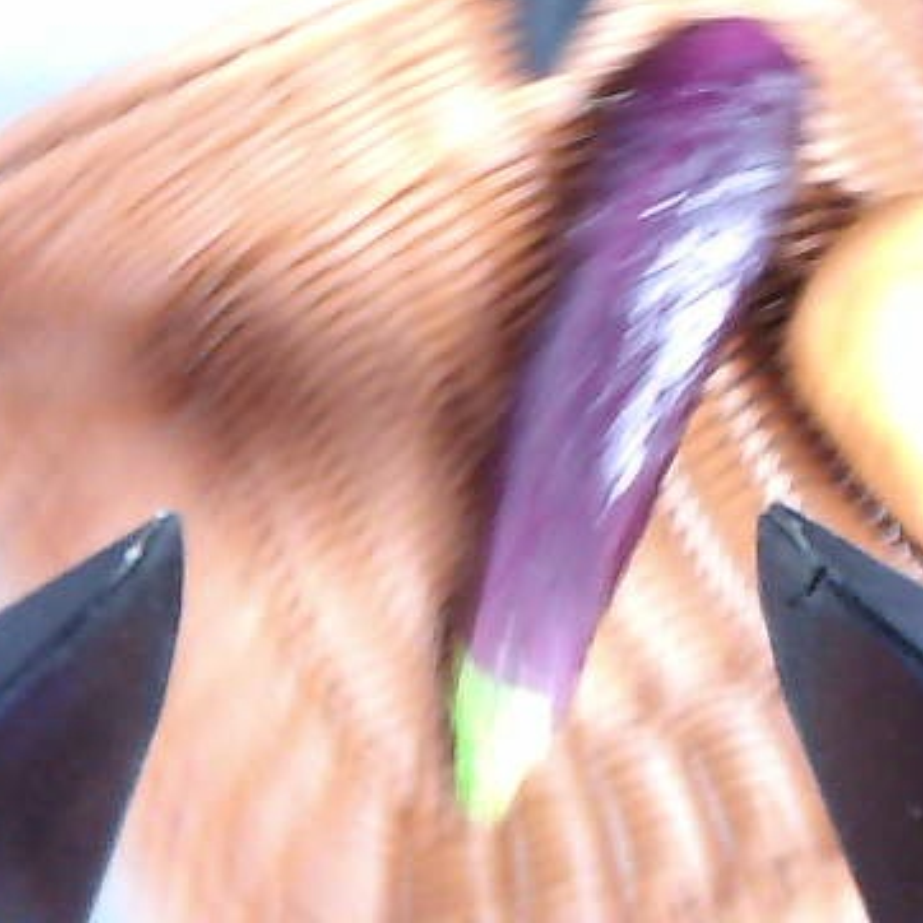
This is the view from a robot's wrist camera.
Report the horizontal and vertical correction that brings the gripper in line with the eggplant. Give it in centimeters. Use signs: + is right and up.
4.1, 1.7
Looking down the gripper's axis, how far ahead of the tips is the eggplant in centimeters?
9.8
